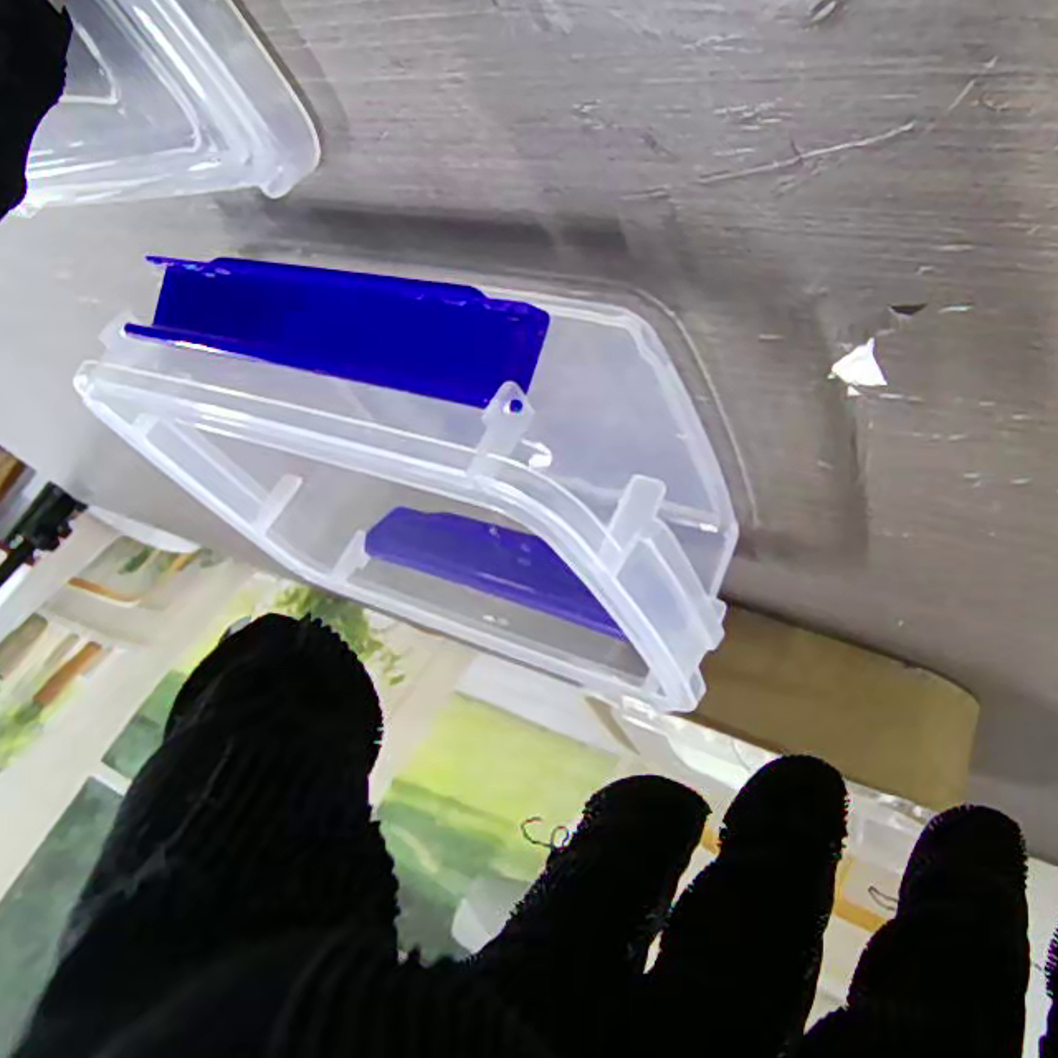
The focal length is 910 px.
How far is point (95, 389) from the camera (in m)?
0.283
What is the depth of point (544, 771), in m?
0.621
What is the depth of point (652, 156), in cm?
18.9
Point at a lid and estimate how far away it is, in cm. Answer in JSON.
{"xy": [438, 435], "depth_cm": 21.2}
